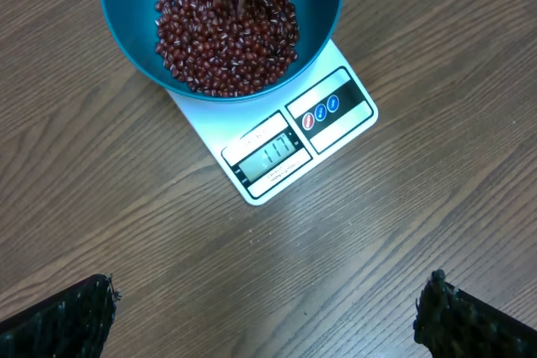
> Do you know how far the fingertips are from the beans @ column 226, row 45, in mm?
228 mm
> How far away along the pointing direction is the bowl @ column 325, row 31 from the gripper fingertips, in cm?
19.2 cm
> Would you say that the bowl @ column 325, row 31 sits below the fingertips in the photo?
no
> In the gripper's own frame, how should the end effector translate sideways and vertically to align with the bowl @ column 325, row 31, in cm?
right by 4.0 cm, up by 6.6 cm
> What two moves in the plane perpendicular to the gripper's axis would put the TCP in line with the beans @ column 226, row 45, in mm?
left by 38 mm, up by 55 mm
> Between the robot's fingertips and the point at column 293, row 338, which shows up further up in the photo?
the robot's fingertips
